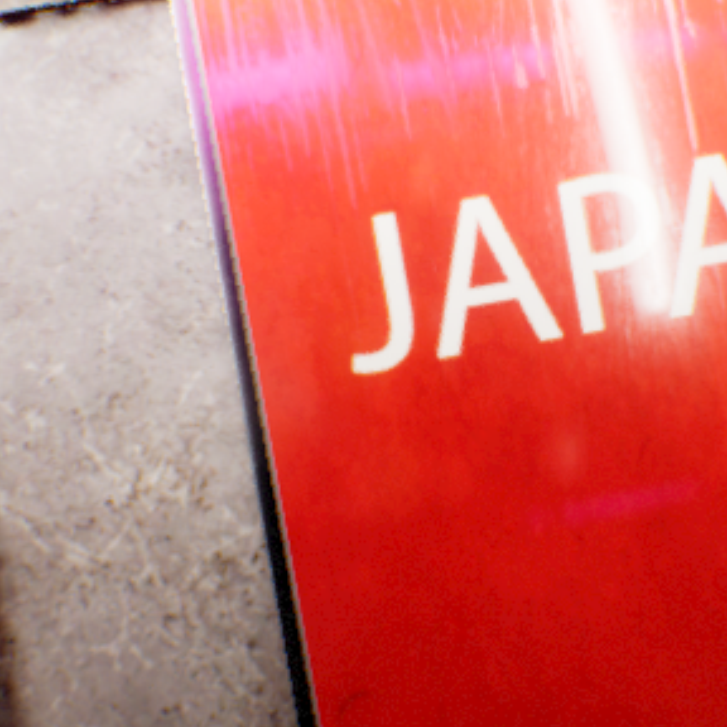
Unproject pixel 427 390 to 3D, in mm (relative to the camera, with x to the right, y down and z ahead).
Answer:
(211, 75, 2515)

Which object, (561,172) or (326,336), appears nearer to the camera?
(561,172)

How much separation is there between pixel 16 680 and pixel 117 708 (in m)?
0.43

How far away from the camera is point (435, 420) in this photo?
2.52 meters

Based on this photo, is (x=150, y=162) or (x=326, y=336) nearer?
(x=326, y=336)

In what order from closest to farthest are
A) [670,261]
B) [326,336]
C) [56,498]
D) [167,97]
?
[670,261] < [326,336] < [167,97] < [56,498]

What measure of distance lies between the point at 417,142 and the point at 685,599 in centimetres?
163

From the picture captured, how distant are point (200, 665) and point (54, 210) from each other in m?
1.90

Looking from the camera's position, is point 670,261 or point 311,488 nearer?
point 670,261

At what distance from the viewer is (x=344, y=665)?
8.70ft

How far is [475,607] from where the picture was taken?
2.56m

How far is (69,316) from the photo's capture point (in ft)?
11.3

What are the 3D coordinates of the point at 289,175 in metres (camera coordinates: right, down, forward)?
(-0.22, -0.59, 2.53)

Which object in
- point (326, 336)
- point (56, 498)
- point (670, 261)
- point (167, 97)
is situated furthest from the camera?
point (56, 498)

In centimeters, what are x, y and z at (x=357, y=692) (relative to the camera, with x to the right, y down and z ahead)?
(0, 102, 265)

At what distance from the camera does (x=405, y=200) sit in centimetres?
247

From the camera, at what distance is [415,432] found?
254cm

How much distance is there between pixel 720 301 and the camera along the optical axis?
2.32 m

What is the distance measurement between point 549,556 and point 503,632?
10.9 inches

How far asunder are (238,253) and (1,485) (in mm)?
1652

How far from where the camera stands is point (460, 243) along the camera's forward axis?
245cm

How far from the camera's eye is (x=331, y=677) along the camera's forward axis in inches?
105

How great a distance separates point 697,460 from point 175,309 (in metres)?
2.07
